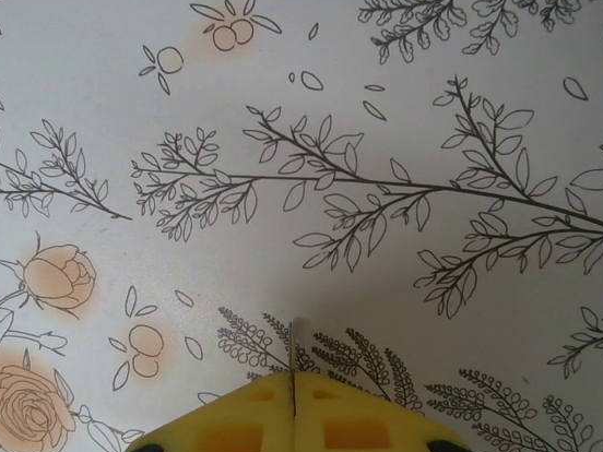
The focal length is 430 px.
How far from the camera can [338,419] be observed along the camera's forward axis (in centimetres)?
7.2

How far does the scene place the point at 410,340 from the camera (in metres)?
0.092

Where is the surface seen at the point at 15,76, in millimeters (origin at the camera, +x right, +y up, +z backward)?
(-65, 34, -95)

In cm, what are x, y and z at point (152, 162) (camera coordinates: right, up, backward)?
(-3.3, 1.4, -9.3)

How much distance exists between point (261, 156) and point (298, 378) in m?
0.047

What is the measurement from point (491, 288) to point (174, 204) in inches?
2.75

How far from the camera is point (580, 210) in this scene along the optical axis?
0.084m

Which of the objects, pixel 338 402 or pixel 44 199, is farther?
pixel 44 199

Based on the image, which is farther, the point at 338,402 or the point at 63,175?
the point at 63,175

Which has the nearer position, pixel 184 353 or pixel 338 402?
pixel 338 402

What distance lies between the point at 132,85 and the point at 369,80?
5.1cm

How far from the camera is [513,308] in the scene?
0.290 ft

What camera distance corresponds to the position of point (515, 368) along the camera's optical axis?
9.0 cm

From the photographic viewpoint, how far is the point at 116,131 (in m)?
0.094

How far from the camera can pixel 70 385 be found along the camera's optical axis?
0.104 meters

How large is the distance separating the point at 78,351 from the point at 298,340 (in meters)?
0.055

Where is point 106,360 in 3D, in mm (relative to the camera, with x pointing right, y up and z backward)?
(-48, -33, -102)

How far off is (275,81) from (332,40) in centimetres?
1.4

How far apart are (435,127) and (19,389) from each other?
0.119 meters

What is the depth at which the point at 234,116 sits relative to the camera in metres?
0.090

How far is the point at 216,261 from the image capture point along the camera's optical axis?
0.311ft
